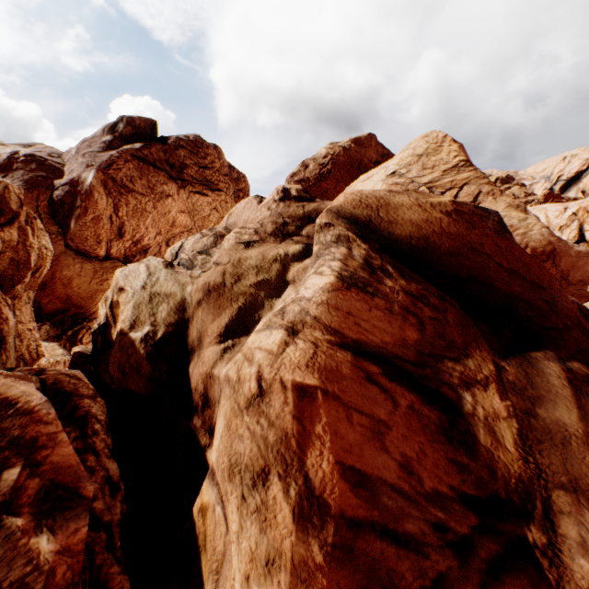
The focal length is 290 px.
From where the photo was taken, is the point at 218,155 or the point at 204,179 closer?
the point at 204,179

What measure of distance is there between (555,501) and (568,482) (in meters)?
0.33

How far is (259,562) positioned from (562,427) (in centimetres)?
492

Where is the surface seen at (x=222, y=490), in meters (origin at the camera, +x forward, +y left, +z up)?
(4.18, 1.03, -2.79)

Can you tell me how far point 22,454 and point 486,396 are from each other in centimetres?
681

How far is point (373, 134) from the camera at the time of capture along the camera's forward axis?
2324 inches

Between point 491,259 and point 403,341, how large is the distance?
299cm

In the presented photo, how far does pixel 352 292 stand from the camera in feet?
18.2

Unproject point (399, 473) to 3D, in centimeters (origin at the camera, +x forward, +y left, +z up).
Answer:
(385, -138, -234)

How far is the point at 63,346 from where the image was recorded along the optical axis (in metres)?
20.0

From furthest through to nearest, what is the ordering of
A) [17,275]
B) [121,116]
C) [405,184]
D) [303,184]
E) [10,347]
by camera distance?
[303,184], [405,184], [121,116], [17,275], [10,347]

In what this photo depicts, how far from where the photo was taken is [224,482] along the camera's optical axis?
4.13 meters

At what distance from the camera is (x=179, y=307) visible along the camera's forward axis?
26.7ft

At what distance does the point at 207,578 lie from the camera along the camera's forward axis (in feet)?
15.4

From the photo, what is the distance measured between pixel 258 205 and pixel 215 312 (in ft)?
20.2

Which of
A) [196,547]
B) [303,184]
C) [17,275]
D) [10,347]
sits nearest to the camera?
[196,547]

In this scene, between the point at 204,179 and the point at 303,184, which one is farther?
the point at 303,184

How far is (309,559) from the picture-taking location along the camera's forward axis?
123 inches

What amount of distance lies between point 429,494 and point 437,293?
363 cm

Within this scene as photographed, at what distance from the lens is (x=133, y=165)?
2558cm

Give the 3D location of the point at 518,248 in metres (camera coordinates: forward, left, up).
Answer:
(6.74, -5.13, 1.06)

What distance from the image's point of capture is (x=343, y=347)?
4.64m

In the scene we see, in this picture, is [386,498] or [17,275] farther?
[17,275]
